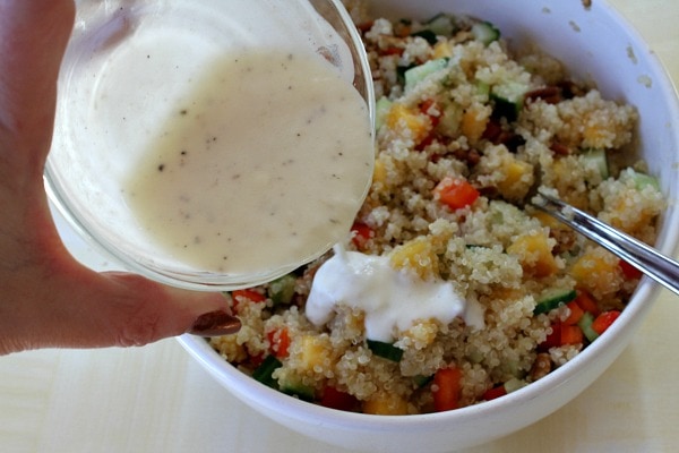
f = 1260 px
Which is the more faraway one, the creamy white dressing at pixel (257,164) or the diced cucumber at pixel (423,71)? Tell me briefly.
It would be the diced cucumber.
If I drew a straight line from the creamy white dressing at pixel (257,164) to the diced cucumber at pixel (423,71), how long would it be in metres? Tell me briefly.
It's about 0.124 m.
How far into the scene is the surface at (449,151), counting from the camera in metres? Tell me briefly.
0.475 m or so.
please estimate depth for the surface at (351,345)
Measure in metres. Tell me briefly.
Roughly 0.427 m from the viewpoint.
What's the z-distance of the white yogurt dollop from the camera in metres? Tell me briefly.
Maybe 0.424 m.
